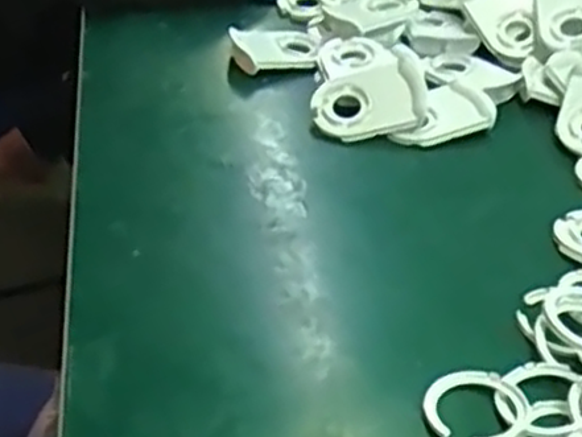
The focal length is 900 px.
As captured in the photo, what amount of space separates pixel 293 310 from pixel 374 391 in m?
0.072

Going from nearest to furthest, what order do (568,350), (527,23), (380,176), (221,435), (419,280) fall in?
(221,435) < (568,350) < (419,280) < (380,176) < (527,23)

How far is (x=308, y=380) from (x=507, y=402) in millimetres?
104

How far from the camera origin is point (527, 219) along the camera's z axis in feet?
2.003

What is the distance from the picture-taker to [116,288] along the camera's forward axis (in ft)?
1.721

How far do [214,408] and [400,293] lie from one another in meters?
0.148

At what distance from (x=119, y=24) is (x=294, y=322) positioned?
0.406 metres

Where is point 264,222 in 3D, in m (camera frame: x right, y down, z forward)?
(-0.017, 0.003, 0.588)

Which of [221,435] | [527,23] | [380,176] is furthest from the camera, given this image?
[527,23]

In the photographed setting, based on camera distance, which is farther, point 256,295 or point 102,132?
point 102,132

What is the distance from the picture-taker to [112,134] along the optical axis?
0.656 meters

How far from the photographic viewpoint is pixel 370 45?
75.3cm

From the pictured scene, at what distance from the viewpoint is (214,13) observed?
0.829m

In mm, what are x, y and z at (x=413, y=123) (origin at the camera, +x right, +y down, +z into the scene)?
(91, -70, 674)

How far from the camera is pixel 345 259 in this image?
57.0 centimetres

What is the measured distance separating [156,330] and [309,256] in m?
0.116

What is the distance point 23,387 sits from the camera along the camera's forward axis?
4.152 feet

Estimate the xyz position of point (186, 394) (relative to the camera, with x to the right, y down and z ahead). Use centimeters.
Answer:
(-5.4, 9.1, 46.8)

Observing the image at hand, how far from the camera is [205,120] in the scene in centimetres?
68.7

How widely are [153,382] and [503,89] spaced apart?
0.401m

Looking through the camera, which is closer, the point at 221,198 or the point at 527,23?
the point at 221,198

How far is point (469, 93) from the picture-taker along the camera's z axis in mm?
713

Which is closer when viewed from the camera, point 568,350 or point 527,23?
point 568,350
